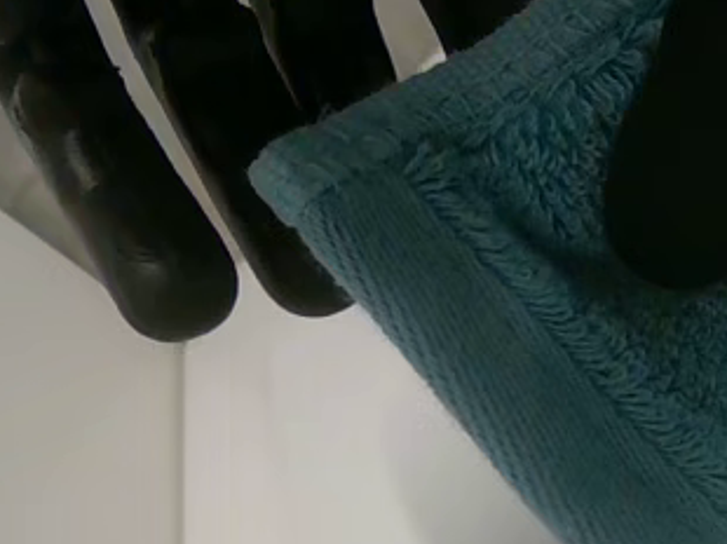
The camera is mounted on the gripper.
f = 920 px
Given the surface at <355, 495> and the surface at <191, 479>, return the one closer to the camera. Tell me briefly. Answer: The surface at <355, 495>, it seems.
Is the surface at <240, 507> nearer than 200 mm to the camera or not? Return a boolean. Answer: False
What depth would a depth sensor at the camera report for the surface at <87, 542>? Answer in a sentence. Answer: It's about 387 mm away.
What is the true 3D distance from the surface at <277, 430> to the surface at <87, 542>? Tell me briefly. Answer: About 94 mm, straight-line.
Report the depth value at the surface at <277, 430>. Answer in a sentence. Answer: The camera is 424 mm from the surface at <277, 430>.
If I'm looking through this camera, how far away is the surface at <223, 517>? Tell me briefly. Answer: Depth: 410 mm.
